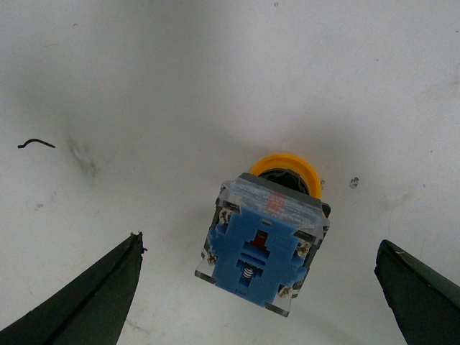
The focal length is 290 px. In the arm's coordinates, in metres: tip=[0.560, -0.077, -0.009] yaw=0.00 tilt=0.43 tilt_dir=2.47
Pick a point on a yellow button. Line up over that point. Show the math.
Yellow button: at (265, 241)
Spot straight below the gripper: (255, 236)
Gap right in the image ≈ 0.006 m
Gap up in the image ≈ 0.006 m
Image right, in the arm's axes = (cos(yaw), sin(yaw)) = (cos(0.00), sin(0.00)) = (1.000, 0.000)
Image up, in the arm's axes = (-sin(yaw), cos(yaw)) = (0.000, 1.000)
Move = gap right × image right + gap up × image up = 0.006 × (1.000, 0.000) + 0.006 × (0.000, 1.000) = (0.006, 0.006) m
Goal = tip + move = (0.560, -0.077) + (0.006, 0.006) = (0.566, -0.071) m
Distance to move = √(0.006² + 0.006²) = 0.008 m
Lined up before the move (within 0.02 m)? 0.008 < 0.02, so yes
